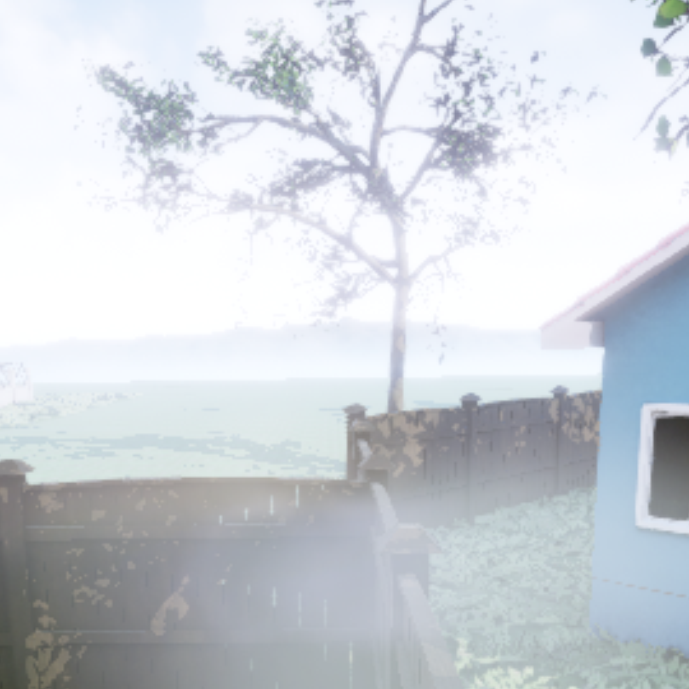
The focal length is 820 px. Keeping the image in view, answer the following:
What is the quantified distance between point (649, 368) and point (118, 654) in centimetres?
639

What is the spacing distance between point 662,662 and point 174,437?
27.0 metres

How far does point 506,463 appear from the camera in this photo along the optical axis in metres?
17.1

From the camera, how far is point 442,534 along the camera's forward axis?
1485 centimetres

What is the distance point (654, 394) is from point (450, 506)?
717 centimetres

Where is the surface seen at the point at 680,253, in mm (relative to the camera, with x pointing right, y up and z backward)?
(3427, 819, -8884)

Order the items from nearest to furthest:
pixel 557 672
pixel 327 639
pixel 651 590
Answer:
pixel 327 639
pixel 557 672
pixel 651 590

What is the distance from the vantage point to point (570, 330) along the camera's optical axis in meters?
9.57

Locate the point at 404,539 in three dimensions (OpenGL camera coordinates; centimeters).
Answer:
(32, -107, -430)

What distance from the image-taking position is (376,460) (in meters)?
7.31

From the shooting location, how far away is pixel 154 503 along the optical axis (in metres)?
7.35

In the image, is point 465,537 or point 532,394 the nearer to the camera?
point 465,537

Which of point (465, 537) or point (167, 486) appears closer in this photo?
point (167, 486)

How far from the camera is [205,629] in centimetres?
734

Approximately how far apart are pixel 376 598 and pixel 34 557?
323 cm

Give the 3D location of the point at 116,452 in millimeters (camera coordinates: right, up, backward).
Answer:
(-8081, -3978, -28334)

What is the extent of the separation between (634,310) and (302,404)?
46.3 m

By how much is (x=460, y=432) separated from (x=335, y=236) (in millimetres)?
9169

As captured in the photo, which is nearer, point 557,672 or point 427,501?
point 557,672

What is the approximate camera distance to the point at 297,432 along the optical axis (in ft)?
121

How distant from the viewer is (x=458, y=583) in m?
11.6

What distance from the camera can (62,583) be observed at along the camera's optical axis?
7.32 m

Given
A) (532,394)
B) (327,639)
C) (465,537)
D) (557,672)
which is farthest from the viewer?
(532,394)
